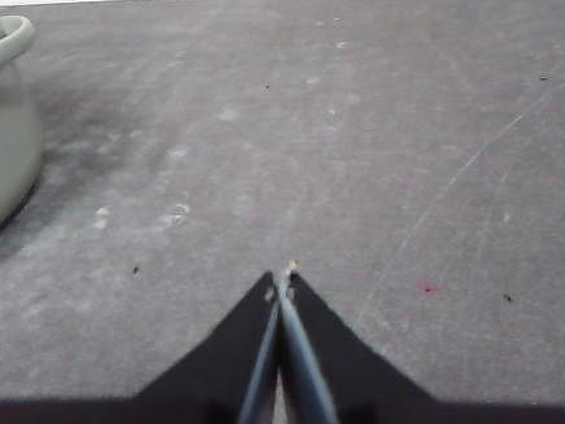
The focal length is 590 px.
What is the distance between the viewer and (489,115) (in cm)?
42.6

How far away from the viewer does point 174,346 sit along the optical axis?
0.28 metres

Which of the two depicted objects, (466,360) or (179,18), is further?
(179,18)

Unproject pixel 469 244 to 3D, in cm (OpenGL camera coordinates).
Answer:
(10.0, -1.7, -31.8)

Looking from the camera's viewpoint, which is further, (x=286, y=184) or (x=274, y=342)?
(x=286, y=184)

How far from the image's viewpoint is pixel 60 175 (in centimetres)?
42.5

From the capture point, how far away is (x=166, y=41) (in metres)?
0.63

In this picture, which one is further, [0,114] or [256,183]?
[256,183]

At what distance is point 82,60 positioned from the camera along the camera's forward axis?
2.001 ft

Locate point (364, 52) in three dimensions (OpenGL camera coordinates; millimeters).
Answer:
(77, 150, -546)

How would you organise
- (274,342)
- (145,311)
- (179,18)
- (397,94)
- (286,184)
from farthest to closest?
(179,18), (397,94), (286,184), (145,311), (274,342)

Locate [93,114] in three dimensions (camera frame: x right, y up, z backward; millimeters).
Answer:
(-163, 84, -502)

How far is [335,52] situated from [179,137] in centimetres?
19.3

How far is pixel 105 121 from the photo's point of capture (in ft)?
1.60

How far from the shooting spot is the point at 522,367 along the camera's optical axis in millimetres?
255

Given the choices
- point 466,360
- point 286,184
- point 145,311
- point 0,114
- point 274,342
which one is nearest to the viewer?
point 274,342

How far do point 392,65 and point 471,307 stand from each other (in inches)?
11.46

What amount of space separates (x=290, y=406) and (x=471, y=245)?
22.6cm

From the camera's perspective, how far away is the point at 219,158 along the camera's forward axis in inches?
16.55

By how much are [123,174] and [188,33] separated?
0.28 metres

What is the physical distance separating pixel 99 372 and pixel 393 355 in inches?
5.29

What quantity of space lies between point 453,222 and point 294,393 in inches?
9.70

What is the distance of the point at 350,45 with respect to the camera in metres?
0.57
